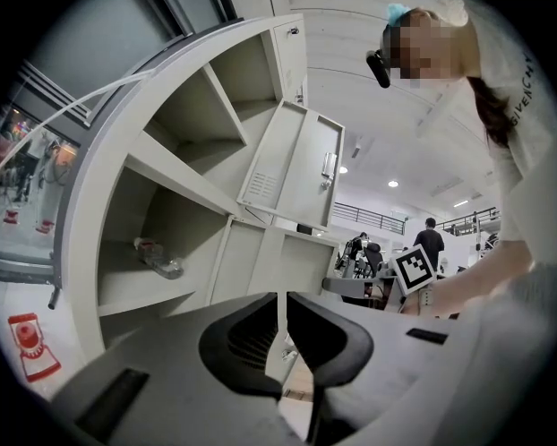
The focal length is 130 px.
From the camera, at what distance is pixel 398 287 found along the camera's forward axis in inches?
6.04

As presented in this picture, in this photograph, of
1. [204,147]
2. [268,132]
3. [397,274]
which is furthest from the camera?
[204,147]

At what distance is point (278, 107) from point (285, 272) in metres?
0.52

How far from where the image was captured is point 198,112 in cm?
27.7

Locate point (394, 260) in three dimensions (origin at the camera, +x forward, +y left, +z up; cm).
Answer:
(17.6, -19.0, -6.1)

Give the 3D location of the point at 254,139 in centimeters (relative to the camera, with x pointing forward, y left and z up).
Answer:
(38.6, 7.6, 26.5)

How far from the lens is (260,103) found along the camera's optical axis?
1.390 feet

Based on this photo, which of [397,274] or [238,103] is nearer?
[397,274]

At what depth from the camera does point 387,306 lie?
0.497ft

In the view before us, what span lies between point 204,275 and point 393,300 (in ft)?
1.34

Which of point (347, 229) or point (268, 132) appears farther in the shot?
point (347, 229)

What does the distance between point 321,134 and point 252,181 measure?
0.30 meters

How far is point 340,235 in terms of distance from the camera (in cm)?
636.6

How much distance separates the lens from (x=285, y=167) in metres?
0.37

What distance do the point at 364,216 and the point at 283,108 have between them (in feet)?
23.62

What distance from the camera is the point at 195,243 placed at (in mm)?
343

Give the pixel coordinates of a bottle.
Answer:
(157, 259)

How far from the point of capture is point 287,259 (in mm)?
305
